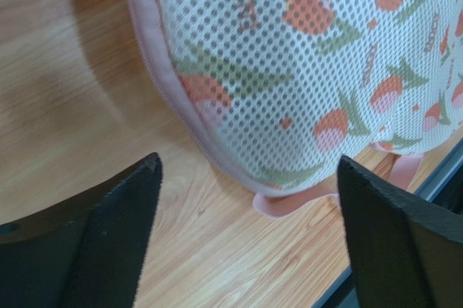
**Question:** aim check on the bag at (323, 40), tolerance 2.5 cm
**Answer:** No.

